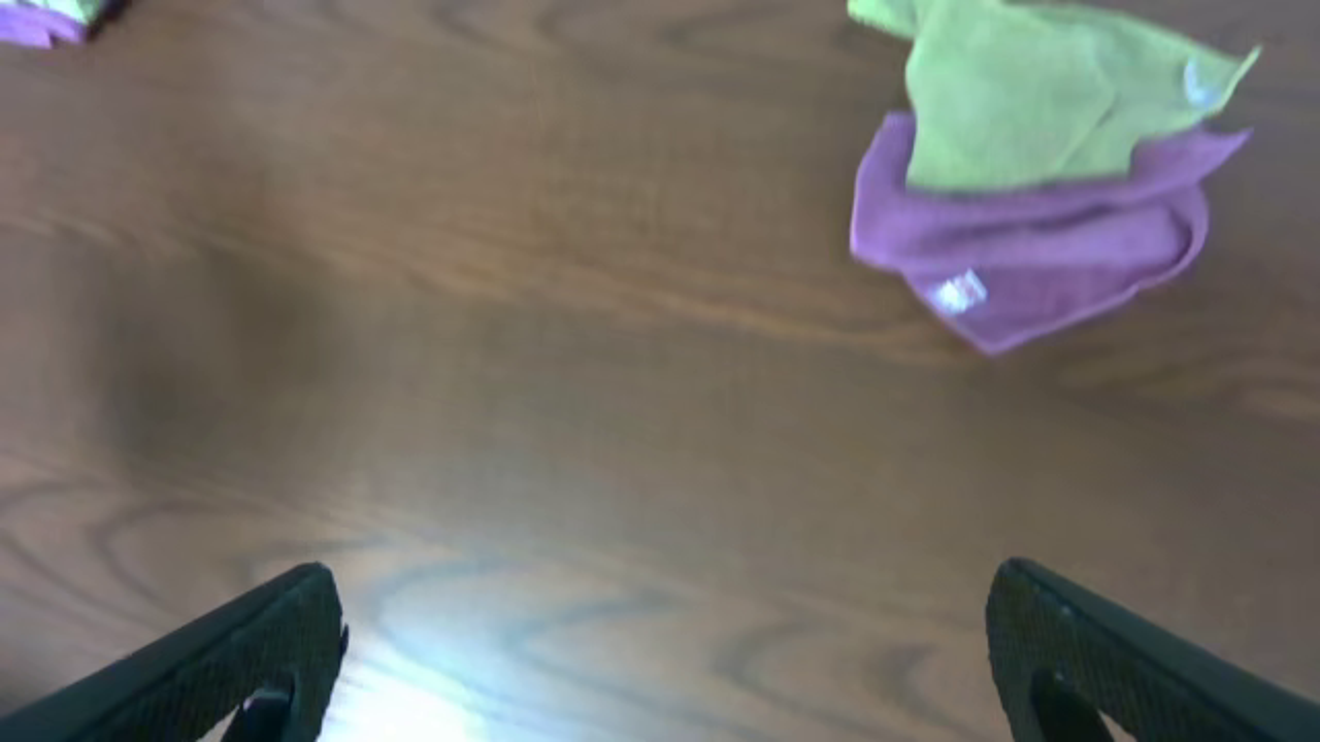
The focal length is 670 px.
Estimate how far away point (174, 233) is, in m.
0.526
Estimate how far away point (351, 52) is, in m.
0.560
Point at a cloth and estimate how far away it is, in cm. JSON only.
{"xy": [1019, 260], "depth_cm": 43.2}
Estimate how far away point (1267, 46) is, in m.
0.493
